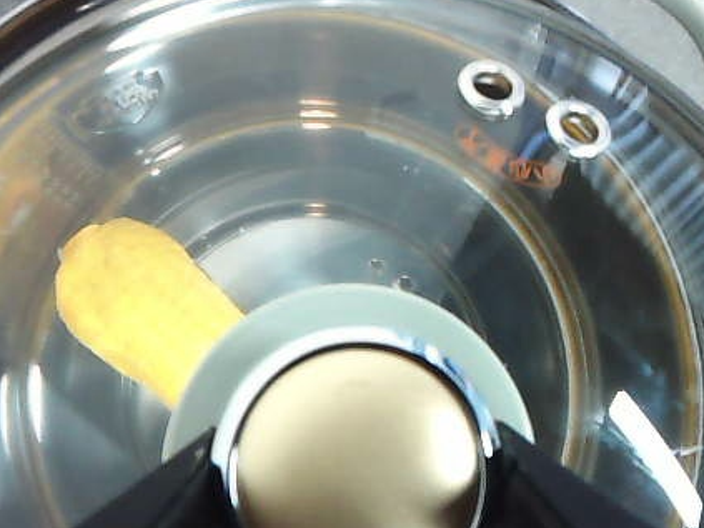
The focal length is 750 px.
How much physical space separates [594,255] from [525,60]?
0.050m

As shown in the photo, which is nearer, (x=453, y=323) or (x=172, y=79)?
(x=453, y=323)

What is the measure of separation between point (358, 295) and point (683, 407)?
101mm

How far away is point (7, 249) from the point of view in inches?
7.15

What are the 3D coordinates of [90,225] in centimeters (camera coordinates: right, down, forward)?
(-6.5, -1.0, 19.1)

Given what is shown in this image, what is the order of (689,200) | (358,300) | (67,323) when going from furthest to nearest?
(67,323) > (689,200) > (358,300)

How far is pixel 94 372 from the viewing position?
0.206m

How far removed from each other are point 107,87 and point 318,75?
0.159 feet

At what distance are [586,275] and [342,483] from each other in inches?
4.13

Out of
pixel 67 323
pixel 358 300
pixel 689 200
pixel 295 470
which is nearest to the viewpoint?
pixel 295 470

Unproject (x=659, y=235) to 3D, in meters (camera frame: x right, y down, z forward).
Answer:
(0.072, -0.007, 0.178)

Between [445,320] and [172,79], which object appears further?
[172,79]

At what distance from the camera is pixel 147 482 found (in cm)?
10.6

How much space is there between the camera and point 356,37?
176 millimetres

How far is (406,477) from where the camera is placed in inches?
4.15

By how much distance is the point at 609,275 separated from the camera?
184 millimetres

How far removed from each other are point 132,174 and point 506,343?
0.106 metres

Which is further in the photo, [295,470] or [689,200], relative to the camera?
[689,200]

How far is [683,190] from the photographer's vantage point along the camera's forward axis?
17.4 centimetres

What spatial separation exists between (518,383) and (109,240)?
4.41 inches

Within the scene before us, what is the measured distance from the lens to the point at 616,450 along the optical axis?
0.185 m

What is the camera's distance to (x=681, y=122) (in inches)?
6.73

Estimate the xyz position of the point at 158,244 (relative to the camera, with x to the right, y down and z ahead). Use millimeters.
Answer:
(-49, -5, 192)
